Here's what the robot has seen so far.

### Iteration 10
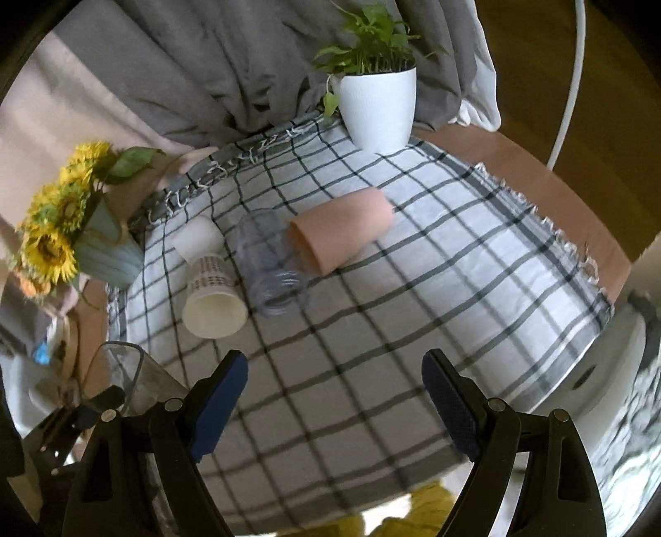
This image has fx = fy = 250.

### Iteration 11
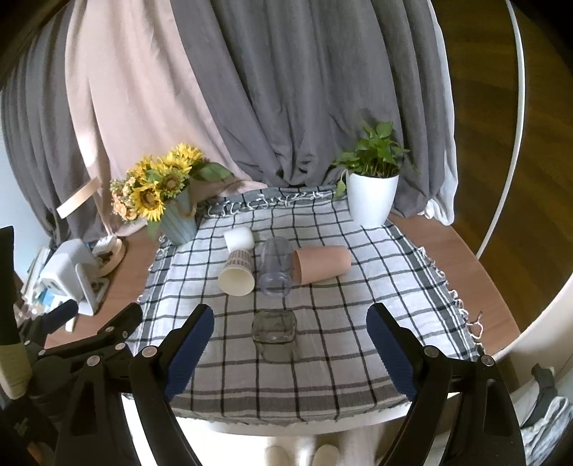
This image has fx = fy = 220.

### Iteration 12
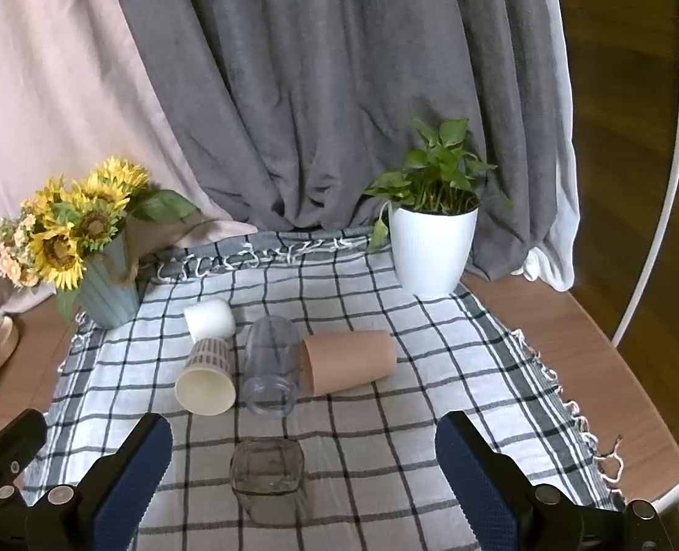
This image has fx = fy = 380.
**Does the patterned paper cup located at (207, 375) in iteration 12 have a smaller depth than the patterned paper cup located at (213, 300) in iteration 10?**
No.

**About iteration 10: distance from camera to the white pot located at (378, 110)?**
31.1 cm.

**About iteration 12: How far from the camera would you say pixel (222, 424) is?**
41.1 cm.

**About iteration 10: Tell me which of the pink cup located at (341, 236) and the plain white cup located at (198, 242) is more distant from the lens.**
The plain white cup.

